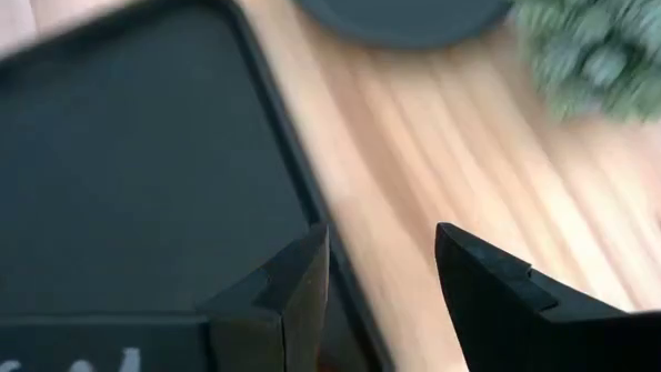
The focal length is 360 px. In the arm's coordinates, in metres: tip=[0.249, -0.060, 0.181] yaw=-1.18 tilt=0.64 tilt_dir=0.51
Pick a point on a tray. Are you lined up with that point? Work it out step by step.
Tray: pixel (144, 161)
Going straight down, the gripper lands at: (388, 262)
Error right in the picture ≈ -0.217 m
Error up in the picture ≈ 0.088 m
Picture right, in the arm's axes = (cos(yaw), sin(yaw)) = (cos(-1.18), sin(-1.18)) = (0.381, -0.925)
Picture up, in the arm's axes = (-sin(yaw), cos(yaw)) = (0.925, 0.381)
Move = error right · picture right + error up · picture up = -0.217 · (0.381, -0.925) + 0.088 · (0.925, 0.381) = (-0.001, 0.234) m
Goal = tip + move = (0.249, -0.060) + (-0.001, 0.234) = (0.248, 0.174) m
Length of the move = √((-0.001)² + 0.234²) = 0.234 m
Lined up (within 0.02 m)? 0.234 ≥ 0.02, so no
